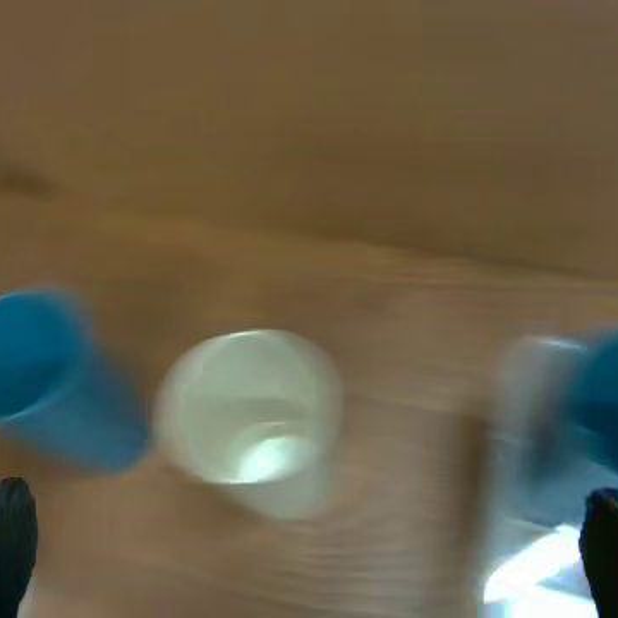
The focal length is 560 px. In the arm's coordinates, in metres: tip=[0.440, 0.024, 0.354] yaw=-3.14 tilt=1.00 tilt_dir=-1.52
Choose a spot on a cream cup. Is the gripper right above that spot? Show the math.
Cream cup: pixel (249, 421)
Spot straight below the gripper: (341, 613)
Offset right in the image ≈ -0.070 m
Offset up in the image ≈ 0.131 m
Image right, in the arm's axes = (cos(yaw), sin(yaw)) = (cos(-3.14), sin(-3.14)) = (-1.000, -0.002)
Image up, in the arm's axes = (-sin(yaw), cos(yaw)) = (0.002, -1.000)
Move = offset right · image right + offset up · image up = -0.070 · (-1.000, -0.002) + 0.131 · (0.002, -1.000) = (0.070, -0.131) m
Goal = tip + move = (0.440, 0.024) + (0.070, -0.131) = (0.510, -0.107) m
Length of the move = √(0.070² + (-0.131)²) = 0.149 m
Lined up (within 0.02 m)? 0.149 ≥ 0.02, so no
